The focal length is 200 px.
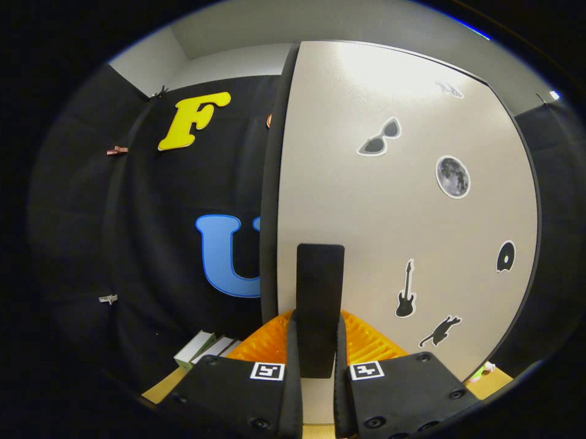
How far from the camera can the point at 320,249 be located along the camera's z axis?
124 millimetres

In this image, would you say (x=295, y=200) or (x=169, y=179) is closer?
(x=295, y=200)

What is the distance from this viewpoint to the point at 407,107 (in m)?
0.148

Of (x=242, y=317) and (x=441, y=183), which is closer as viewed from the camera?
(x=441, y=183)

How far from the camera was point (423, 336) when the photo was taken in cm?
13.3

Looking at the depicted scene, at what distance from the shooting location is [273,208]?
161 mm

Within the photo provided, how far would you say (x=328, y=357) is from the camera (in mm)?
113

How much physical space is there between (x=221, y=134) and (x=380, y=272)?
695 millimetres

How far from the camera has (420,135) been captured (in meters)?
0.145

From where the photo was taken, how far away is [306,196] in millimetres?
157

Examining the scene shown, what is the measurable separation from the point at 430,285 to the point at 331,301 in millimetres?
102

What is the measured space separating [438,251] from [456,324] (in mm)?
111

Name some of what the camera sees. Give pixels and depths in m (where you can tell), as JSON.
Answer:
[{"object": "books", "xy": [201, 347]}, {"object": "black upright handle", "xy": [320, 292], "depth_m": 0.121}, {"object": "beige door", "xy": [411, 213], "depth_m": 0.143}]

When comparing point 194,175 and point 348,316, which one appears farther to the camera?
point 194,175

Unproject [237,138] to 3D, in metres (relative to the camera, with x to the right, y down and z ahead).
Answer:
(-0.200, -0.319, 0.610)

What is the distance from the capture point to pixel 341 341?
88 millimetres

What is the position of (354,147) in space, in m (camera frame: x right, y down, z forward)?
(0.052, -0.072, 0.154)
